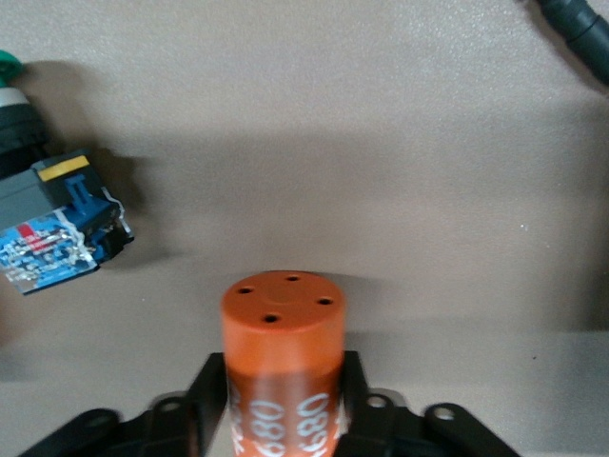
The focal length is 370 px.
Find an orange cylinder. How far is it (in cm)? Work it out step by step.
Location: (282, 316)
Opposite edges: (226, 364), (342, 364)
Size in pixels = 342 - 226 = 116 px
Real size ≈ 4.1 cm
Distance = focal length * real size / size in pixels = 370 * 4.1 / 116 = 13.1 cm
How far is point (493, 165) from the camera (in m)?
0.135
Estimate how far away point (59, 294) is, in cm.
16.6
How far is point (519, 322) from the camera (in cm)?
15.7
